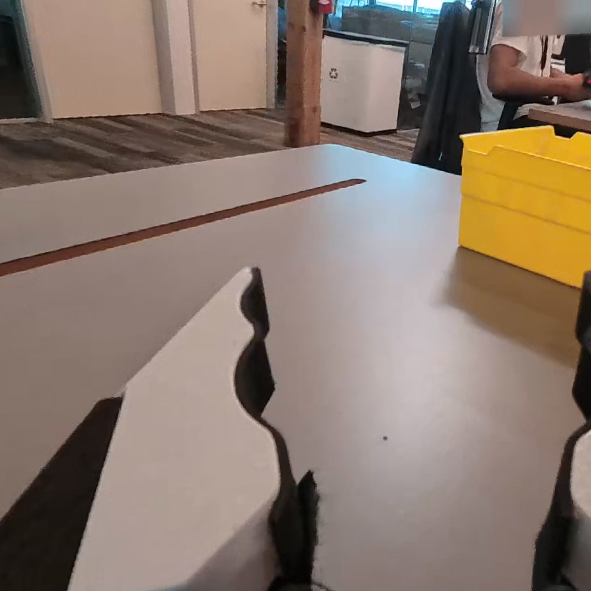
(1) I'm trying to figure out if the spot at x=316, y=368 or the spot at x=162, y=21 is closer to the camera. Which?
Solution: the spot at x=316, y=368
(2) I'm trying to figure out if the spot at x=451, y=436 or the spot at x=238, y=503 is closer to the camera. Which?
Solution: the spot at x=238, y=503
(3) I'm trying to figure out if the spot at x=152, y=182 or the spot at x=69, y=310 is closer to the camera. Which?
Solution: the spot at x=69, y=310
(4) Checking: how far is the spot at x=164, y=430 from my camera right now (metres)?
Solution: approximately 0.088 meters
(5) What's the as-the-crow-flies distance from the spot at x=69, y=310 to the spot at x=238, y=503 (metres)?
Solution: approximately 0.309 meters
